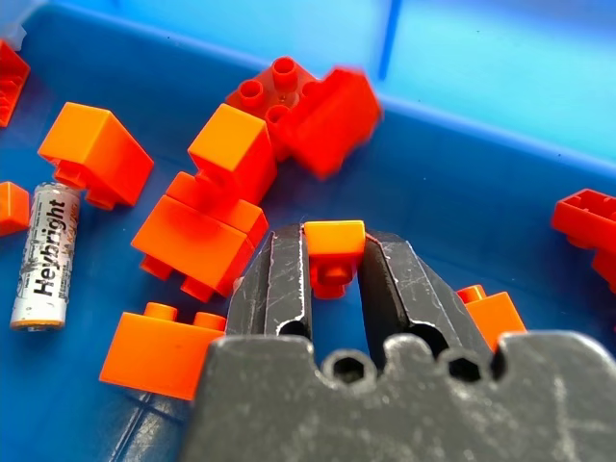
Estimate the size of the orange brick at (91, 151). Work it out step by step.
Actual size ≈ 3.3 cm
Opposite edges: (53, 125), (143, 186)
Size in pixels = √((143 - 53)² + (186 - 125)²) = 109 px
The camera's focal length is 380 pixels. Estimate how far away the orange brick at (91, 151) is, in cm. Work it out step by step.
Distance = focal length × actual size / size in pixels = 380 × 3.3 / 109 = 11.5 cm
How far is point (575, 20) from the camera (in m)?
0.106
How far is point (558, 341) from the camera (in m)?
0.056
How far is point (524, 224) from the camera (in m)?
0.124
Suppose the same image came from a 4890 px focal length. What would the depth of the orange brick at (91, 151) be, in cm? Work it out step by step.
Distance = focal length × actual size / size in pixels = 4890 × 3.3 / 109 = 148.0 cm
